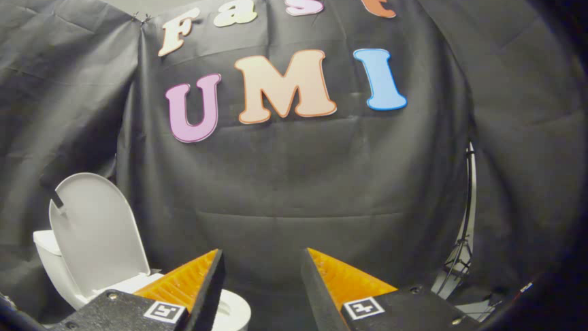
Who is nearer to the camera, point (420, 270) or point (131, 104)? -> point (420, 270)
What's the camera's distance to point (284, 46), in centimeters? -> 72
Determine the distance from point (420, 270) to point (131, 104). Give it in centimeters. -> 148
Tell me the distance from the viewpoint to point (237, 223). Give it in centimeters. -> 70
